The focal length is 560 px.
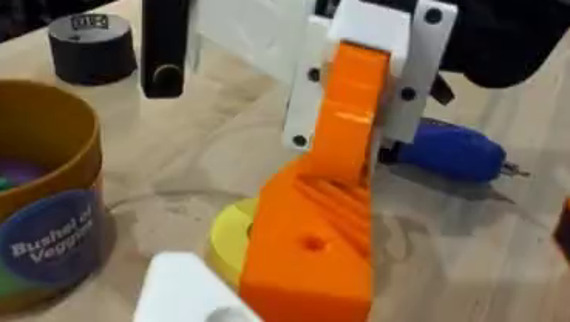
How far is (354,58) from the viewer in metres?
0.21

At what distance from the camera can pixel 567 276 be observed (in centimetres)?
40.6

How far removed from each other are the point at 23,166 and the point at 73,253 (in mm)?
99

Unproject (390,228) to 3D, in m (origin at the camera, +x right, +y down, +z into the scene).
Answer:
(0.083, 0.053, 0.438)

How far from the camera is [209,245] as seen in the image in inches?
16.03

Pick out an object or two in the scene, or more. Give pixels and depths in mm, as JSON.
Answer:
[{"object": "screwdriver", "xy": [450, 147], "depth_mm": 475}, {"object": "flat yellow disc", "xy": [226, 232], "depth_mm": 399}]

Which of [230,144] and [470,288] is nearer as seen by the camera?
[470,288]

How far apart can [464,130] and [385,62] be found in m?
0.29

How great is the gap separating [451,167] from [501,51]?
153 mm

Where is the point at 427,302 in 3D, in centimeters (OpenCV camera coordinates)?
(9.7, 9.6, 37.6)

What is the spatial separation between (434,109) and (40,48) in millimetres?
454

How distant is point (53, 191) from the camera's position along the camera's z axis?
1.031 ft

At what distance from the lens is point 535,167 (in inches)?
20.62

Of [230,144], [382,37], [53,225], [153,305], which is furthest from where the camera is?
[230,144]

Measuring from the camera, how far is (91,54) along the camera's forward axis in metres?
0.58

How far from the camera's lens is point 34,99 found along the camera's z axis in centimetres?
38.9

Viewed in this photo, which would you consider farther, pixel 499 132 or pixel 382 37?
pixel 499 132

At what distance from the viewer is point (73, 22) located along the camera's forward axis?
62.8cm
